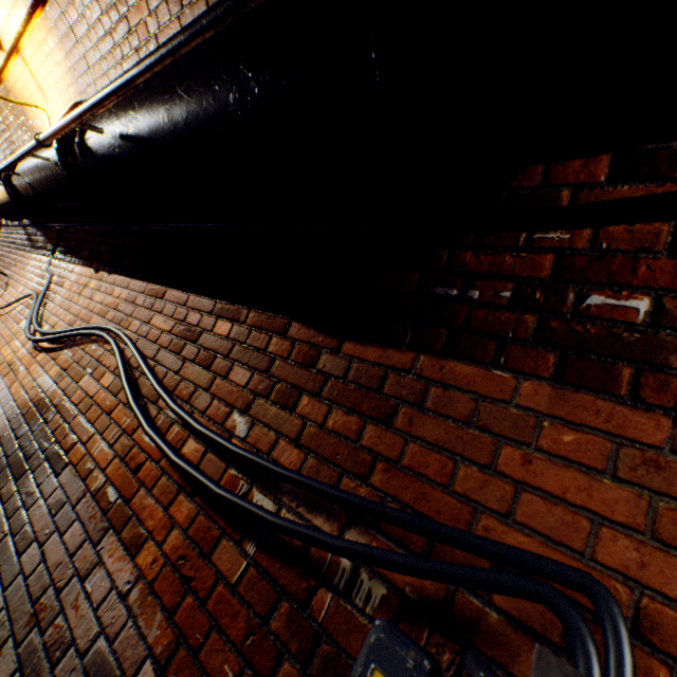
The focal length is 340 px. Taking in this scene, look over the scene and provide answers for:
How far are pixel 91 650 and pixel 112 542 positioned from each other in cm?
33

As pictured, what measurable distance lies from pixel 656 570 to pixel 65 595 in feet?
6.15

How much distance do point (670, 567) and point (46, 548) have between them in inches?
85.3

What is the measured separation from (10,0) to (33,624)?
179 inches

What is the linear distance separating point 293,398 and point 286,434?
0.47 feet

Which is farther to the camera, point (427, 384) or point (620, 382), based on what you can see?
point (427, 384)

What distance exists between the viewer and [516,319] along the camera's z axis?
3.26 feet

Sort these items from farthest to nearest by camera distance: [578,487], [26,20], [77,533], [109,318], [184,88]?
[26,20], [109,318], [77,533], [184,88], [578,487]

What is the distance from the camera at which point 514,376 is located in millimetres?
958

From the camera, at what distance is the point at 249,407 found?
4.75 ft

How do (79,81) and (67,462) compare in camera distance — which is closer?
(67,462)

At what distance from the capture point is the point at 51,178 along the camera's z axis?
2250 mm

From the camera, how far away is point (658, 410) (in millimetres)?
771

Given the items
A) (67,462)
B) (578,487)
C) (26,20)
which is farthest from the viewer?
(26,20)

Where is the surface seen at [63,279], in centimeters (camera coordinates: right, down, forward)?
(-300, -64, 369)

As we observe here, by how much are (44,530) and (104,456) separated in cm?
37

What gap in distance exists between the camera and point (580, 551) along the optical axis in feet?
2.45

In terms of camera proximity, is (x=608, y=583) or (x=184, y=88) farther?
(x=184, y=88)

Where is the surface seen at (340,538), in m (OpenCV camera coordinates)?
(0.00, 0.55, 0.92)

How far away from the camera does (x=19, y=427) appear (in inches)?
89.2

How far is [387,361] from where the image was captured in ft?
3.92

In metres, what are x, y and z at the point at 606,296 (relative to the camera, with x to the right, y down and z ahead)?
(0.70, -0.11, 0.88)

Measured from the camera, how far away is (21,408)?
243 cm
